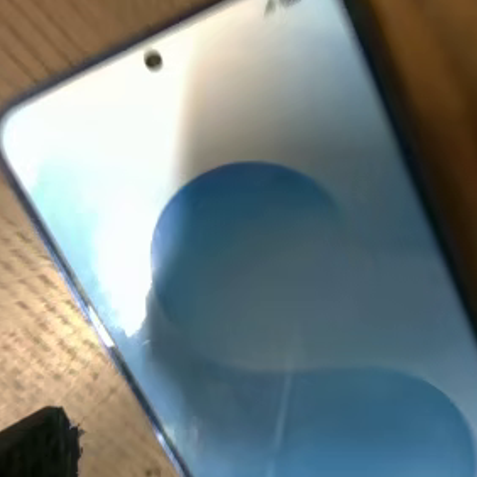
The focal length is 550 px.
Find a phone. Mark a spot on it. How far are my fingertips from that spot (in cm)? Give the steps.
Where the fingertips would meet: pixel (313, 441), depth ≈ 9.5 cm
Phone: pixel (203, 159), depth ≈ 11.3 cm
Ahead = object depth − fingertip depth = 11.3 − 9.5 = 1.8 cm
Right of the fingertips ≈ -2.3 cm
Down from the fingertips ≈ -5.2 cm
Total distance = √(ahead² + right² + down²) = √(1.8² + (-2.3)² + (-5.2)²) = 6.0 cm
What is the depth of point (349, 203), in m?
0.114
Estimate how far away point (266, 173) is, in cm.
11.3
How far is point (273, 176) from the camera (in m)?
0.113
